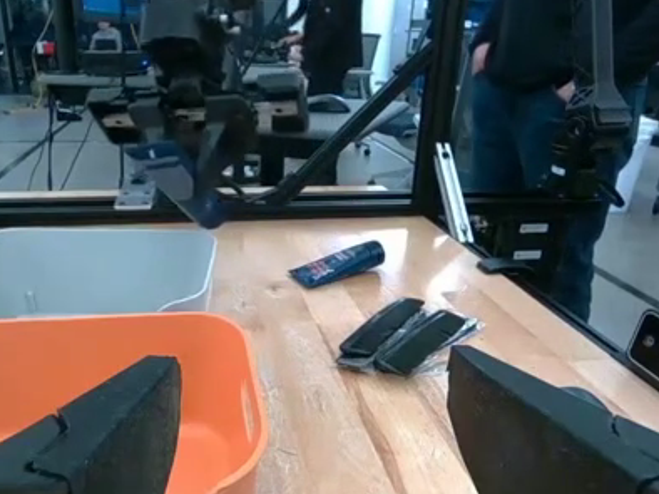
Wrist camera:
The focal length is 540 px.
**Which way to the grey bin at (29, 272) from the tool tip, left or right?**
Confirmed: left.

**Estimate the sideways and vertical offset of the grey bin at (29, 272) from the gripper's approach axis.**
It's 21.8 centimetres to the left and 11.0 centimetres down in the gripper's frame.

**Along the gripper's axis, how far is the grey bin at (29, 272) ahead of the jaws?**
Something like 35.2 centimetres.

